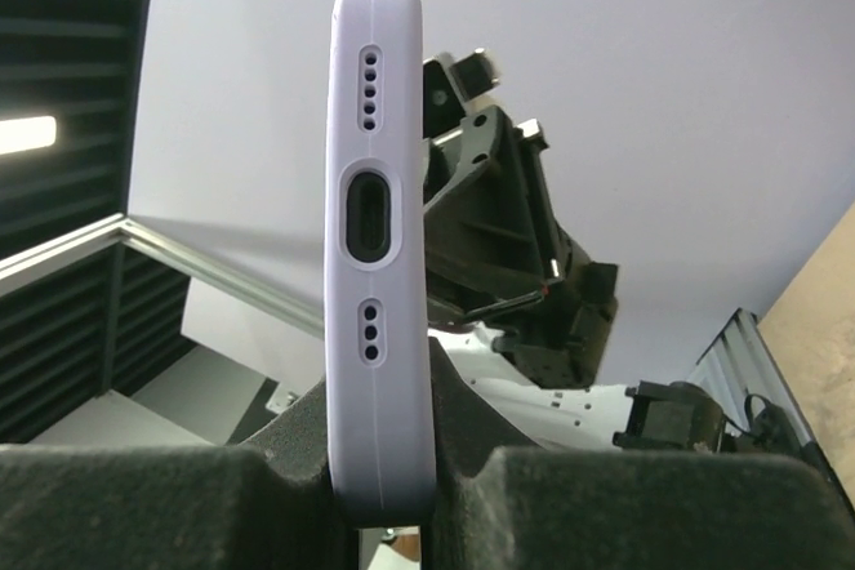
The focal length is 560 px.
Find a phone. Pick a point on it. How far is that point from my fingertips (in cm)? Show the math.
Where the fingertips would meet: pixel (391, 347), depth ≈ 15.0 cm
Phone: pixel (381, 448), depth ≈ 7.8 cm
Forward = object depth - fingertip depth = 7.8 - 15.0 = -7.2 cm
Right of the fingertips ≈ -0.1 cm
Down from the fingertips ≈ 0.7 cm
Distance = √(forward² + right² + down²) = √((-7.2)² + (-0.1)² + 0.7²) = 7.2 cm
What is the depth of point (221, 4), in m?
0.753
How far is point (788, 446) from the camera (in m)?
0.503
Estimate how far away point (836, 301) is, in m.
0.547
